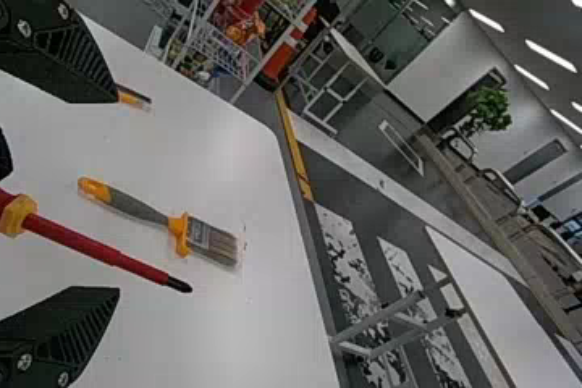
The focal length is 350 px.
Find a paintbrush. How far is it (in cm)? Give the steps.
Position in the image: (202, 238)
Endpoints: (79, 187), (236, 259)
Apparent size = √((236 - 79)² + (259 - 187)²) = 173 px
Real size ≈ 22.1 cm
Distance from the camera = focal length · real size / apparent size = 350 · 22.1 / 173 = 44.7 cm
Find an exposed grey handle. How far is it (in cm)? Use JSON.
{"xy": [123, 202], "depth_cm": 42.8}
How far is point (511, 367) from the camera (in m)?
0.89
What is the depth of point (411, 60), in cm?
762.7
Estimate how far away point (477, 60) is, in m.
7.43
